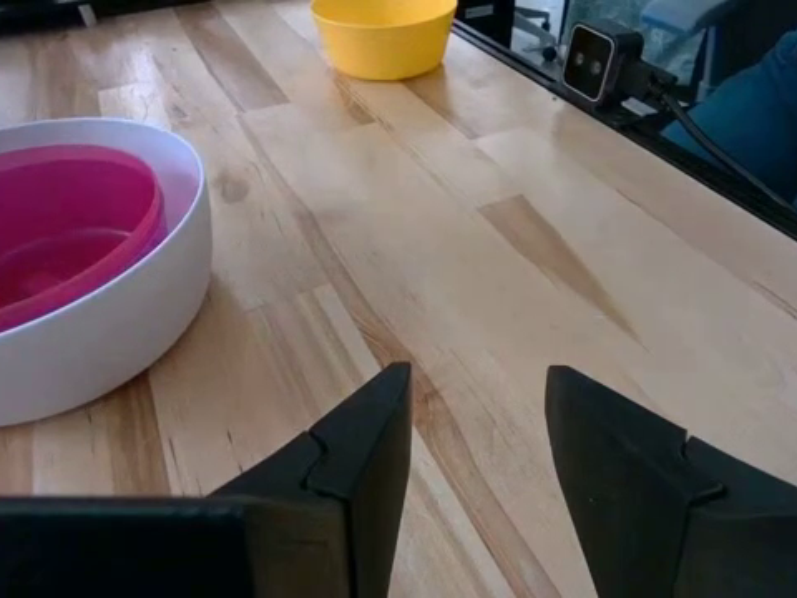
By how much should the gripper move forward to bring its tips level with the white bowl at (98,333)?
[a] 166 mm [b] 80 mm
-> [b] 80 mm
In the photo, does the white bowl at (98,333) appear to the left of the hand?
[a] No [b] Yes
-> [b] Yes
